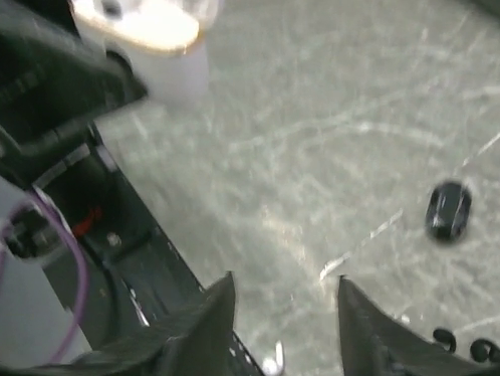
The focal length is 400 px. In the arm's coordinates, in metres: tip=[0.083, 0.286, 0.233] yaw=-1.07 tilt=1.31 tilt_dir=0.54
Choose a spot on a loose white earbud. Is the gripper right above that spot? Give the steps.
Loose white earbud: pixel (276, 358)
Where the gripper would land: (325, 367)
Offset right in the picture ≈ -0.044 m
Offset up in the picture ≈ 0.008 m
Picture right, in the arm's axes = (cos(yaw), sin(yaw)) = (cos(-1.07), sin(-1.07)) = (0.480, -0.877)
Picture up, in the arm's axes = (-sin(yaw), cos(yaw)) = (0.877, 0.480)
Move = offset right · picture right + offset up · picture up = -0.044 · (0.480, -0.877) + 0.008 · (0.877, 0.480) = (-0.014, 0.042) m
New position = tip + move = (0.083, 0.286) + (-0.014, 0.042) = (0.069, 0.328) m
Distance to move = √((-0.014)² + 0.042²) = 0.044 m
Lined up (within 0.02 m)? 0.044 ≥ 0.02, so no
